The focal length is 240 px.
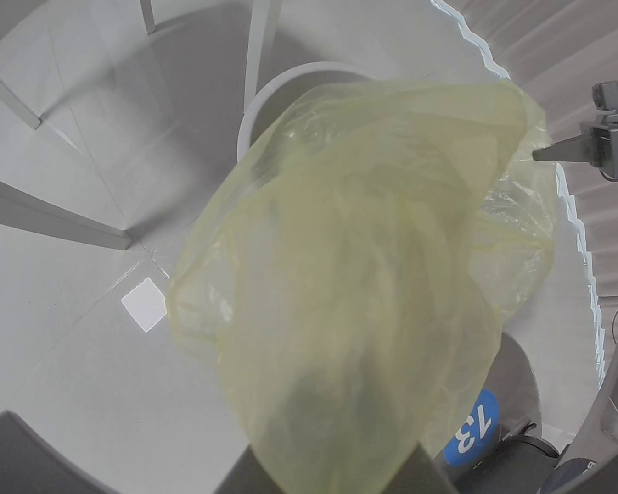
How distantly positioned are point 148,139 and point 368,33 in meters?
0.680

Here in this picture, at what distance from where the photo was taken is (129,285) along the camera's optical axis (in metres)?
0.352

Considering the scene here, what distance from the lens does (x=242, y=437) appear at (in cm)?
37.8

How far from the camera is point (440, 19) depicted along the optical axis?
2.239 ft

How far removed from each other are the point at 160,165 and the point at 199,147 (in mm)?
78

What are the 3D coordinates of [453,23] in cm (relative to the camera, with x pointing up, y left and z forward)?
(106.4, -67.8, 71.4)

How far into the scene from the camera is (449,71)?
62.8 centimetres

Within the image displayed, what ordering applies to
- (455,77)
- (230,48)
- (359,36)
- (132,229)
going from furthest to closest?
(455,77) > (359,36) > (230,48) > (132,229)

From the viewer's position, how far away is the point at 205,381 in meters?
0.373

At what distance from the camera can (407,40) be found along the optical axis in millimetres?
585

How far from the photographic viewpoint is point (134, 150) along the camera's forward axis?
0.365 m

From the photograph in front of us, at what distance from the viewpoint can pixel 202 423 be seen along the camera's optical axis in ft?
1.189

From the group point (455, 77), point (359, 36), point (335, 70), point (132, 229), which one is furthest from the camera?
point (455, 77)

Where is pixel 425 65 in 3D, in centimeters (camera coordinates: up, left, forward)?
(59.5, -37.8, 59.2)

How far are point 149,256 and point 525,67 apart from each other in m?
1.537

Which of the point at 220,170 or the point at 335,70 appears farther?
the point at 220,170

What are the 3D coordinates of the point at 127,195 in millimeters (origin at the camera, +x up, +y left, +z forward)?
(85, 323, 359)

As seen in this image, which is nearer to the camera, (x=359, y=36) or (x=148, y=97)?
(x=148, y=97)

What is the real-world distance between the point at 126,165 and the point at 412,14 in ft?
3.593

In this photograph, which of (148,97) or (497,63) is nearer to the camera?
(148,97)

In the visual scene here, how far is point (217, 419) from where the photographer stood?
371mm

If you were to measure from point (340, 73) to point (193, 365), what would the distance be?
1.587ft

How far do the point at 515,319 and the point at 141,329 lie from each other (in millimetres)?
1001
